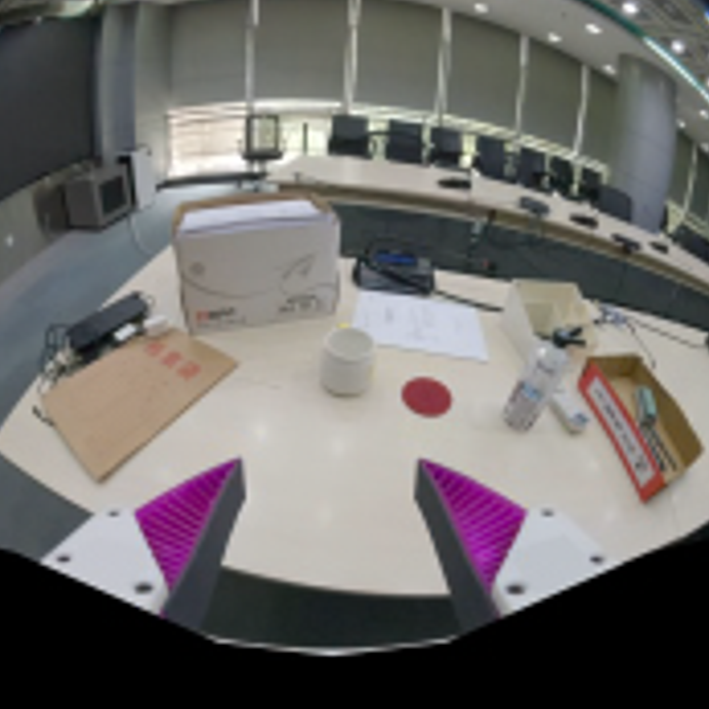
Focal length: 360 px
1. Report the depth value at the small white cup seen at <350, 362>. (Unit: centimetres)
55.7 cm.
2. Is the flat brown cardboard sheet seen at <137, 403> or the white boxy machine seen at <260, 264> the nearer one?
The flat brown cardboard sheet.
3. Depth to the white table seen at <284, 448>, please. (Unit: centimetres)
51.1 cm.
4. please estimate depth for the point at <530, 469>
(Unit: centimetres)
51.1 cm.
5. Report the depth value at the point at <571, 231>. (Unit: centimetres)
176.5 cm.
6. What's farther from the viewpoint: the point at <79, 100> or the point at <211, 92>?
The point at <211, 92>.
